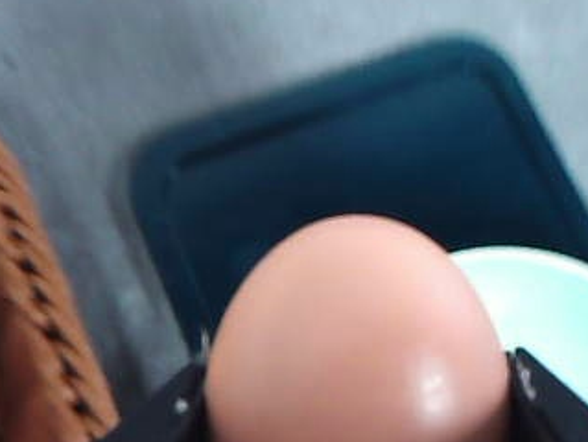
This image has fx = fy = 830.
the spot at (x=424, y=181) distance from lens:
32.7 centimetres
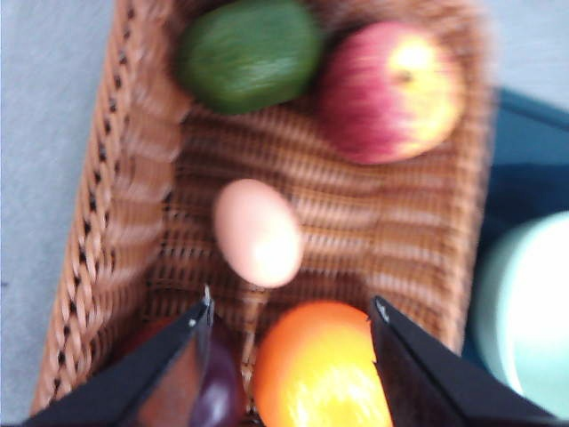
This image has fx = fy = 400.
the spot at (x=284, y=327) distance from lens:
21.3 centimetres
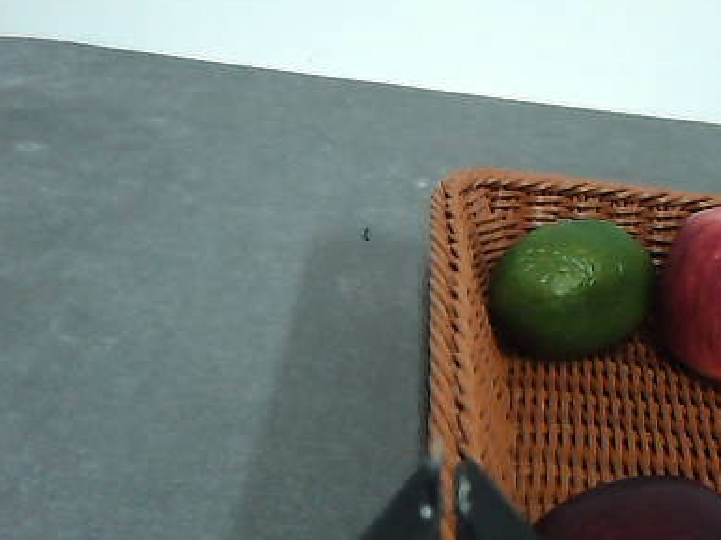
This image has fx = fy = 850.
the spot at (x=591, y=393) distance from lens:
34.8 centimetres
